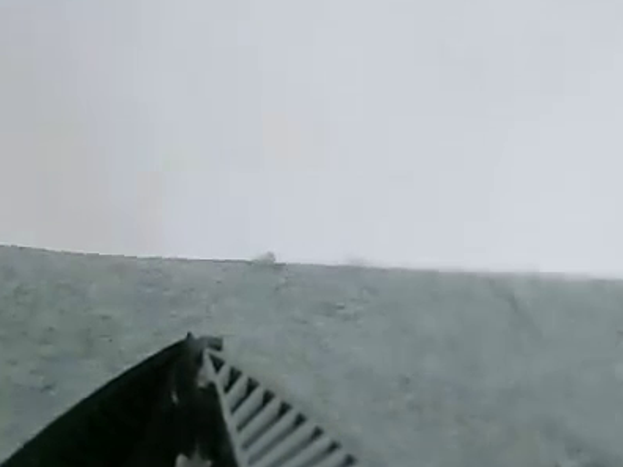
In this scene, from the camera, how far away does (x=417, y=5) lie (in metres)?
0.416

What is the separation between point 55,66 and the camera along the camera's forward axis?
16.76 inches

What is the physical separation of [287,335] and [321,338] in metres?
0.019

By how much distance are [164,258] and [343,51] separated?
0.557 ft

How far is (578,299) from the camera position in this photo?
0.445 meters

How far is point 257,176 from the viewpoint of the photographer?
459mm

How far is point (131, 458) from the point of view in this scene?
99 mm

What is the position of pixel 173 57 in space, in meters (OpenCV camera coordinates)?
(-0.083, -0.107, 0.425)

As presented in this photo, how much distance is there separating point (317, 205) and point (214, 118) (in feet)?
0.287

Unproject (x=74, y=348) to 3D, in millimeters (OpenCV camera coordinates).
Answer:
(-122, 60, 357)

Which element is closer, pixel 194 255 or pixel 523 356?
pixel 523 356

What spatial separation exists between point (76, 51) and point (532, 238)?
313mm

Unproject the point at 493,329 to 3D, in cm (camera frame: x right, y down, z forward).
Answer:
(10.0, 5.3, 40.6)

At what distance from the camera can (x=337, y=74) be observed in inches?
17.00

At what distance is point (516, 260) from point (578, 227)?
0.042 metres

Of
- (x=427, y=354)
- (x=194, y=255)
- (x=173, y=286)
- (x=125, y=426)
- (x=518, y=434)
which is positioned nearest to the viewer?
(x=125, y=426)

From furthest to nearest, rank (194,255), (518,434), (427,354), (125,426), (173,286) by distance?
(194,255) → (173,286) → (427,354) → (518,434) → (125,426)

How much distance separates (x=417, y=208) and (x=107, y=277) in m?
0.203

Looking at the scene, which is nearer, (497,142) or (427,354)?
(427,354)

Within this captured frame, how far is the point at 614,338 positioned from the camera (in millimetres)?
407

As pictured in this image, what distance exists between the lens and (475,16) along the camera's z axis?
0.419 meters

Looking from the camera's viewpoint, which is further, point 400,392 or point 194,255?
point 194,255

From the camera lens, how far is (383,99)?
0.439 m
